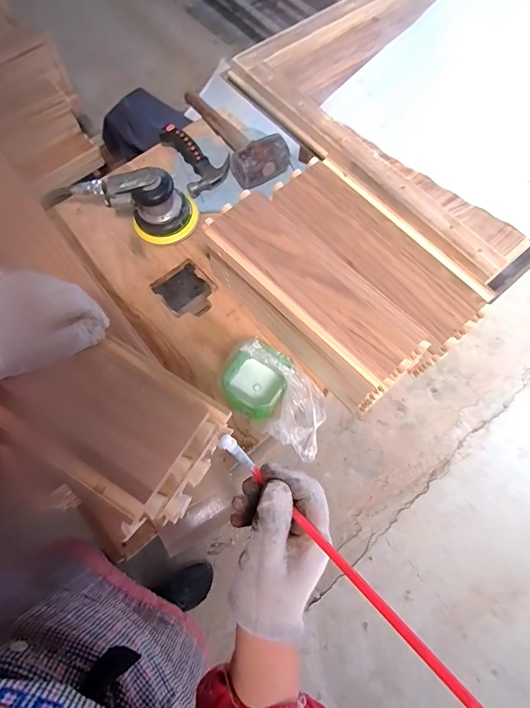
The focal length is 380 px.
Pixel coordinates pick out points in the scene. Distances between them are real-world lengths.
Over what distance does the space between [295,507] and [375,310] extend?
0.322 m

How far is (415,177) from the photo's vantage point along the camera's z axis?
704 millimetres

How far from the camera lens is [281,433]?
21.45 inches

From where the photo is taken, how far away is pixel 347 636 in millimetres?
1071

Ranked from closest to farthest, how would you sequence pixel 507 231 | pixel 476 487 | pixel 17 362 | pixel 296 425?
pixel 17 362
pixel 296 425
pixel 507 231
pixel 476 487

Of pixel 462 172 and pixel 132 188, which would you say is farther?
pixel 462 172

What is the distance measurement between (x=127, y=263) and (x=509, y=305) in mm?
1502

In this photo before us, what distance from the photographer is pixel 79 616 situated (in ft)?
1.245

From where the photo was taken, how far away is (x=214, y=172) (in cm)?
72.3

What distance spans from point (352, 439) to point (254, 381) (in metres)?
0.829

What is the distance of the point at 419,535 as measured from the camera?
1.196 m

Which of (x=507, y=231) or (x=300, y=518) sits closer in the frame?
(x=300, y=518)

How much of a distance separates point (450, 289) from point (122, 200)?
1.738ft

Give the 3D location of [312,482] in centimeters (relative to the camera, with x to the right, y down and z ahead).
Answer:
(3.7, 10.1, 29.2)

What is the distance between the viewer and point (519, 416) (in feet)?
4.441

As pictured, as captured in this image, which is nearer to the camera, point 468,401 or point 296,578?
point 296,578

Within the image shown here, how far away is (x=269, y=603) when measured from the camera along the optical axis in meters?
0.259

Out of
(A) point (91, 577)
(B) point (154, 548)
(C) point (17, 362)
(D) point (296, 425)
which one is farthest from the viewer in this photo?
(B) point (154, 548)

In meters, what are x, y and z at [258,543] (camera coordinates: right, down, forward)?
(-0.005, 0.139, 0.269)

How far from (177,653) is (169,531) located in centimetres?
15.8

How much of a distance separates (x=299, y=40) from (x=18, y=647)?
3.437 feet

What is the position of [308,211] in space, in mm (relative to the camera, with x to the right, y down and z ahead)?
(64, -209, 583)

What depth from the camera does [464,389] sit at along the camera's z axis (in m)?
1.392
